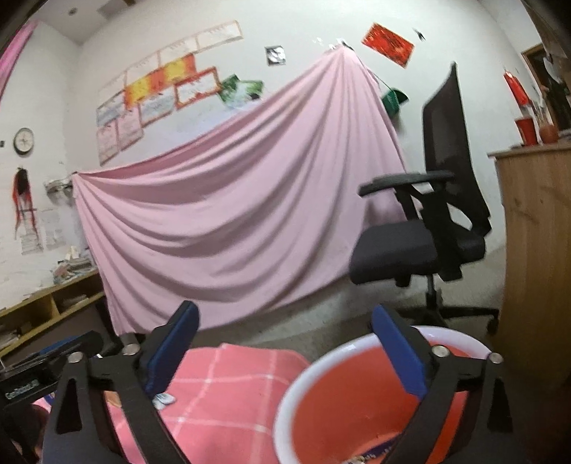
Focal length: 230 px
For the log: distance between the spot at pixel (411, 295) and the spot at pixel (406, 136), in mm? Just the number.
904
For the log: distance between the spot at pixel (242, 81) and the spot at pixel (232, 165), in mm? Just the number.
511
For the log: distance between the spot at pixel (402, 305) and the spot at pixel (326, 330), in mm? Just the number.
451
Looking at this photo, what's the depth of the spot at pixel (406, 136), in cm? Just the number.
103.1
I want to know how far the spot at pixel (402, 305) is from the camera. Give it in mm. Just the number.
1071
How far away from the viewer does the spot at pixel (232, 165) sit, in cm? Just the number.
103.2
